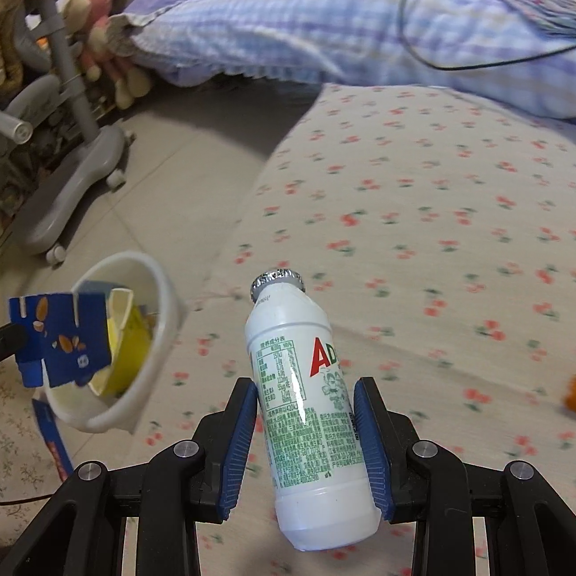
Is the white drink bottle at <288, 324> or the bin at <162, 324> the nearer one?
white drink bottle
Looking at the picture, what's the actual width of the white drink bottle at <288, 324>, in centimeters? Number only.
3.2
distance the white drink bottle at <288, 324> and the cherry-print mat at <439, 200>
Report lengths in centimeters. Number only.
17.0
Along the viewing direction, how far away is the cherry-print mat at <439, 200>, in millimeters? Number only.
214
